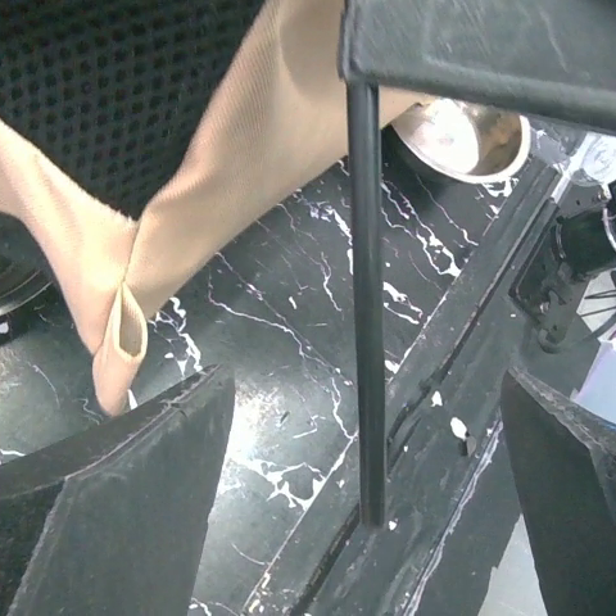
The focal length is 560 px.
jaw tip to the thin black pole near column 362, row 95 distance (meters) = 0.08
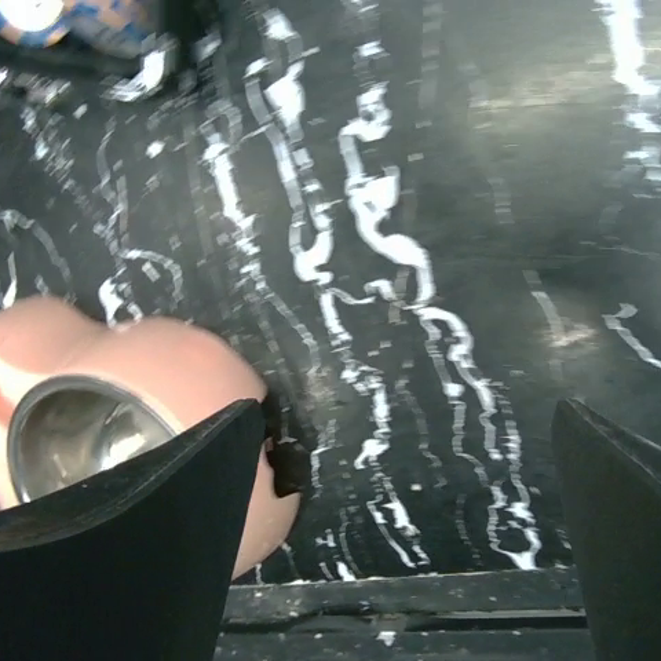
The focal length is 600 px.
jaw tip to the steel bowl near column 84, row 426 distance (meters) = 0.27
